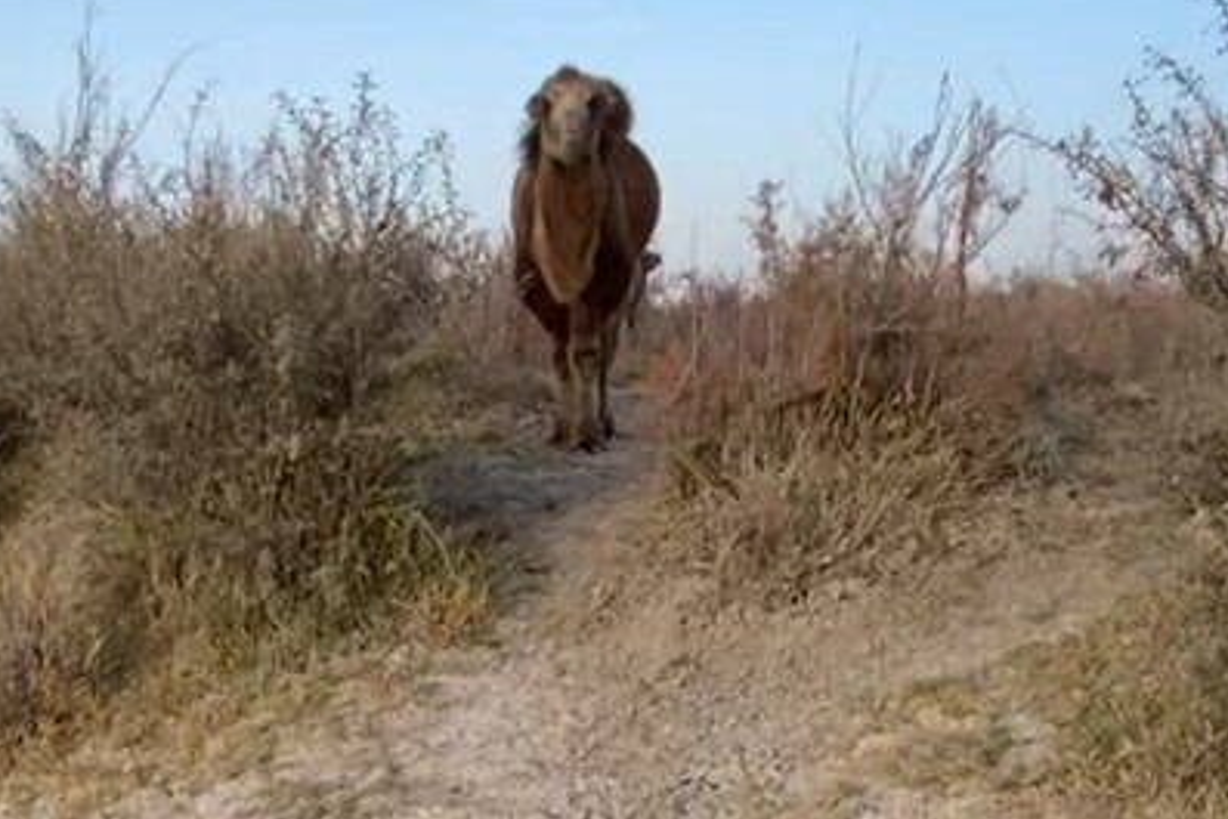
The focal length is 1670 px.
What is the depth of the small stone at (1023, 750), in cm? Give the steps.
Endpoints: (1025, 714), (1025, 786)
True size ≈ 20.3 cm
Apparent size = 786 - 714 = 72 px
Depth = focal length * true size / apparent size = 1670 * 20.3 / 72 = 470.8 cm
